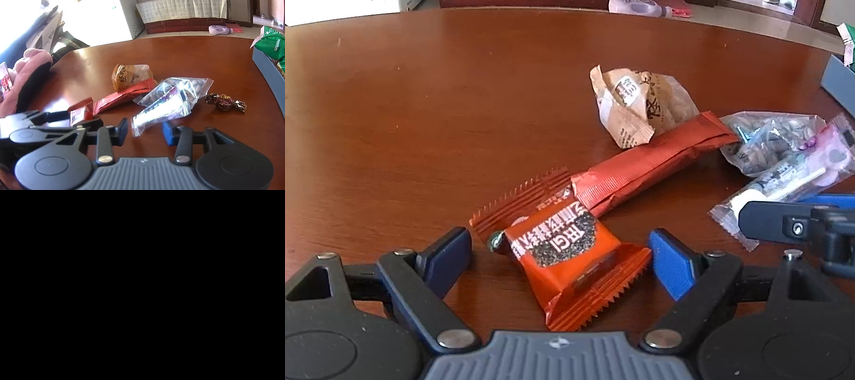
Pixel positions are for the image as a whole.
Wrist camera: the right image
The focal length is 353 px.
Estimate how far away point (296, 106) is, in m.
0.244
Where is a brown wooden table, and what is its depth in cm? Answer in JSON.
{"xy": [373, 120], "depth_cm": 23.2}
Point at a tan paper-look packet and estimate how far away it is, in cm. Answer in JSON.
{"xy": [636, 102], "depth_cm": 19.4}
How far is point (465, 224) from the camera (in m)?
0.170
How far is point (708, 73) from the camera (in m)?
0.309
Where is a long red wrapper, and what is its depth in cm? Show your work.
Position in the image: (646, 167)
Endpoints: (645, 144), (662, 179)
Span in the image = √((662 − 645)² + (179 − 144)²) = 39 px
Real span ≈ 2.2 cm
Distance from the camera = focal length × real span / span in the image = 353 × 2.2 / 39 = 19.9 cm
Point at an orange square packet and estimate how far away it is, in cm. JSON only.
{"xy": [561, 257], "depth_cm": 13.4}
